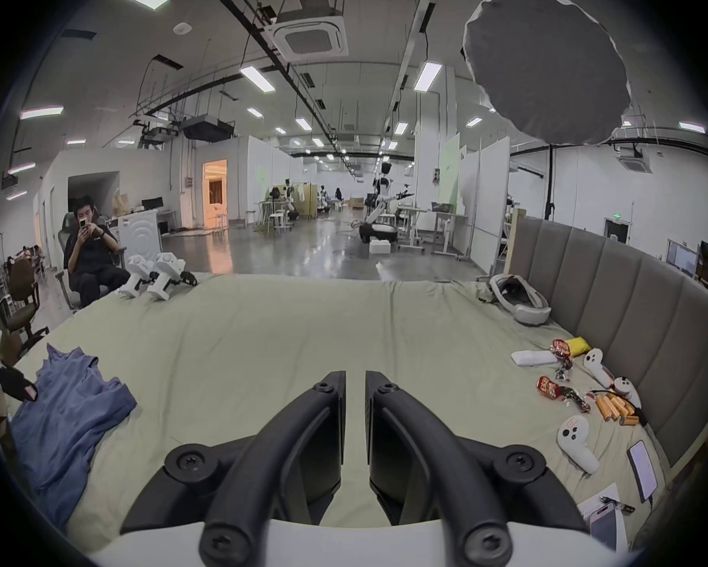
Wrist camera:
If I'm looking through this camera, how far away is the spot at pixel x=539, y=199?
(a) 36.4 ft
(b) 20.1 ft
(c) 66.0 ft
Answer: b
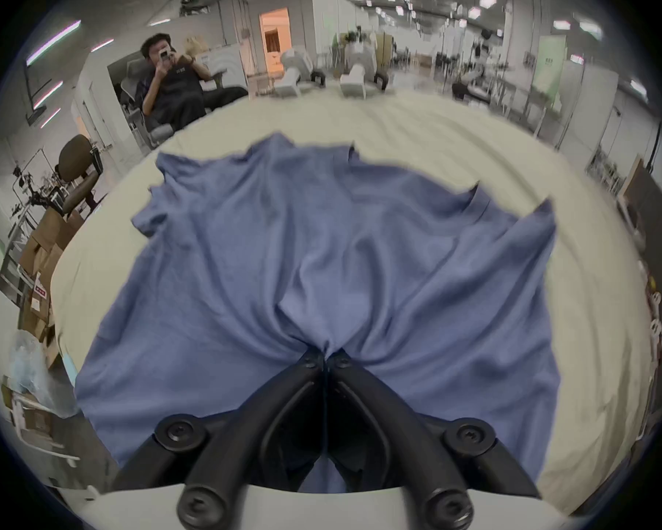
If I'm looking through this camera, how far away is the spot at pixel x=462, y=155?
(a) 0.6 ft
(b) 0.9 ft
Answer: b
